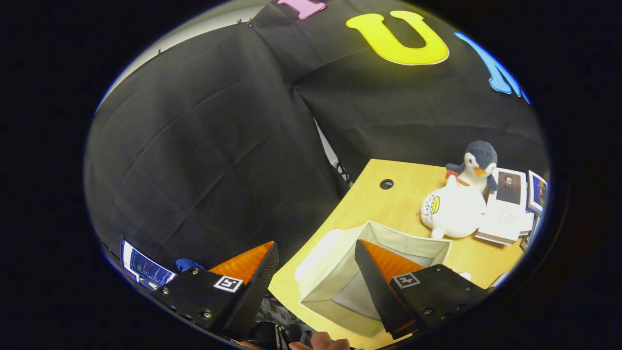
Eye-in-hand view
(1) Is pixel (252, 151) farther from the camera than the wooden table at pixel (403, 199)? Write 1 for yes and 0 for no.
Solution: 1
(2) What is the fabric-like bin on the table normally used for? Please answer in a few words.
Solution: Storing and organising items
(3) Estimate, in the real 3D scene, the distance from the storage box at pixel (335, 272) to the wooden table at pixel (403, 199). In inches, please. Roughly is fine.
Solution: 15
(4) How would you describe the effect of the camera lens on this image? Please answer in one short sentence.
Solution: The image has strong fisheye distortion with a dark border around the circular view.
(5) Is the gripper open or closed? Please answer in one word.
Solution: Open
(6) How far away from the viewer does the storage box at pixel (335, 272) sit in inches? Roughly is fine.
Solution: 11
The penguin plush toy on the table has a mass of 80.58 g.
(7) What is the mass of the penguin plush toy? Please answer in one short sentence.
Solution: The penguin plush toy has a mass of 80.58 g.
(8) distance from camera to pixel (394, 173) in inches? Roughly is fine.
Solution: 25
